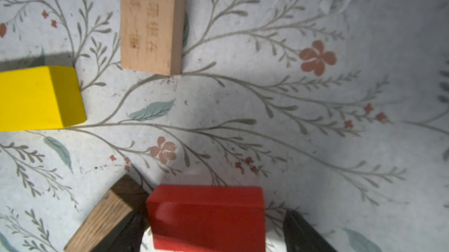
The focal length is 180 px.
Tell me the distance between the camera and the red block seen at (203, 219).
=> 88 mm
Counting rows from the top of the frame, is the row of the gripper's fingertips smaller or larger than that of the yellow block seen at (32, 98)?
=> larger
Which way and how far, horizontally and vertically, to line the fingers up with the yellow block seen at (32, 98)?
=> left 95 mm and up 55 mm
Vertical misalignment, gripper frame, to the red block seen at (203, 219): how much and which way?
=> up 7 mm
